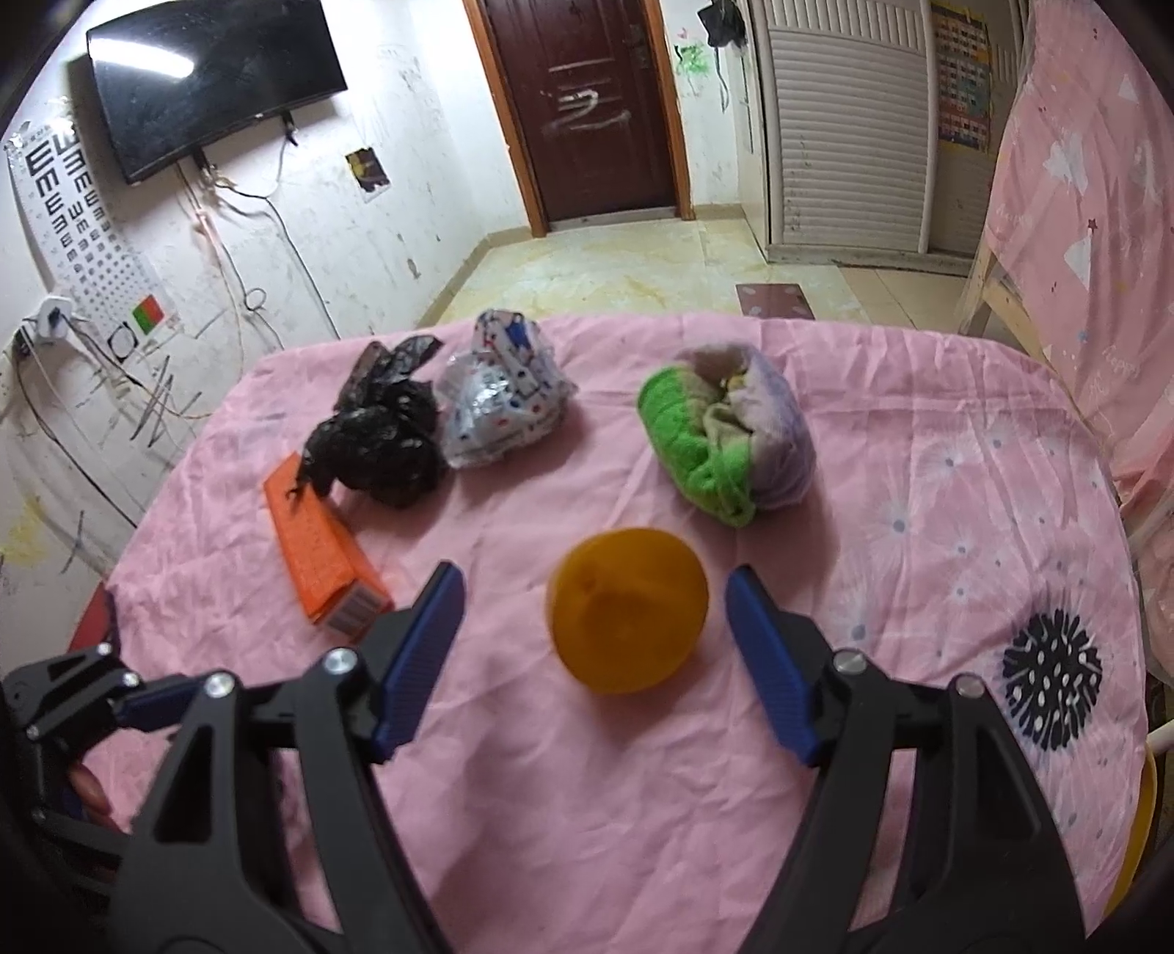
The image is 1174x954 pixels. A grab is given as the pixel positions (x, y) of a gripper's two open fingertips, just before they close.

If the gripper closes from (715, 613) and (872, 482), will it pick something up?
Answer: No

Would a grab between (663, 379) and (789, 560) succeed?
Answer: Yes

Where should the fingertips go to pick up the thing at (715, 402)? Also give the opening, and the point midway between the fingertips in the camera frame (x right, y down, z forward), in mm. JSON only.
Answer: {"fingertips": [[597, 490], [820, 410]], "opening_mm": 83, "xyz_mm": [40, -5, 144]}

